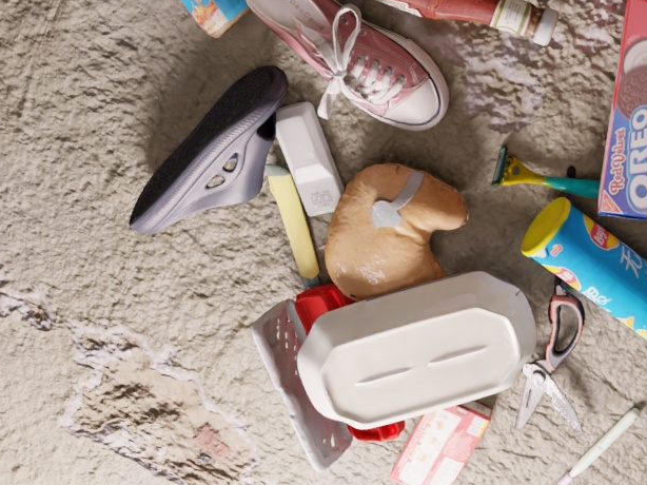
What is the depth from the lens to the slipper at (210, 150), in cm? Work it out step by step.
Edge pixels: (284, 71), (141, 233)
True size parallel to the image plane ≈ 23.1 cm
Size in pixels = √((284 − 141)² + (233 − 71)²) = 216 px
Focal length ≈ 970 px
Depth = focal length × true size ÷ size in pixels = 970 × 23.1 ÷ 216 = 103.7 cm
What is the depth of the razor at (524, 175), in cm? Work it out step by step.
Edge pixels: (497, 168), (599, 182)
True size parallel to the image plane ≈ 10.6 cm
Size in pixels = √((599 − 497)² + (182 − 168)²) = 103 px
Depth = focal length × true size ÷ size in pixels = 970 × 10.6 ÷ 103 = 99.8 cm
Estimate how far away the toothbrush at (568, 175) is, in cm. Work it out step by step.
Edge pixels: (577, 169), (556, 293)
True size parallel to the image plane ≈ 13.6 cm
Size in pixels = √((577 − 556)² + (293 − 169)²) = 126 px
Depth = focal length × true size ÷ size in pixels = 970 × 13.6 ÷ 126 = 104.7 cm
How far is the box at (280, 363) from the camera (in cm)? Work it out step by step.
Edge pixels: (303, 290), (371, 441)
True size parallel to the image plane ≈ 19.0 cm
Size in pixels = √((371 − 303)² + (441 − 290)²) = 166 px
Depth = focal length × true size ÷ size in pixels = 970 × 19.0 ÷ 166 = 111.0 cm
